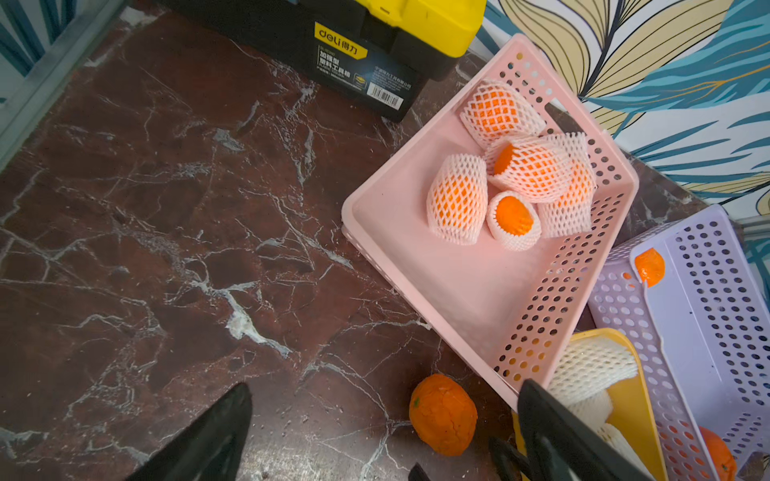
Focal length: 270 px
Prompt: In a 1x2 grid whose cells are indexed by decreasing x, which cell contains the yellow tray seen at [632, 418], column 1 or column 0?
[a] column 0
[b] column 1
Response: a

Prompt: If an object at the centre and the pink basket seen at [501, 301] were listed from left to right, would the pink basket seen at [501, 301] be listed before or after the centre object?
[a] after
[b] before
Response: a

